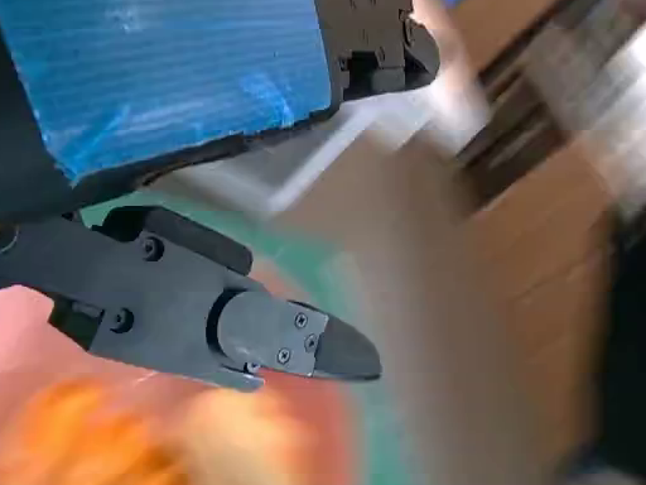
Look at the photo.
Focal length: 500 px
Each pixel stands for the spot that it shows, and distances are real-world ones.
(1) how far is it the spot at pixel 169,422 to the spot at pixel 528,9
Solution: 10.9 ft.
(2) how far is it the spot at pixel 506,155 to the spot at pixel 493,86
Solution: 1.9 ft.
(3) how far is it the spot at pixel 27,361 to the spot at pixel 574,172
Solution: 8.9 ft.
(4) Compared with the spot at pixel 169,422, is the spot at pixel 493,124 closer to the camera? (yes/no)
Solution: No.
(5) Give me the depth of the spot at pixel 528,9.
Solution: 9.7 ft.
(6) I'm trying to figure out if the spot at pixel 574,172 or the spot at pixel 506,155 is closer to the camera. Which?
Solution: The spot at pixel 574,172.
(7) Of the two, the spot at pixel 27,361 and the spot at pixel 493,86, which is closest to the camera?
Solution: The spot at pixel 27,361.
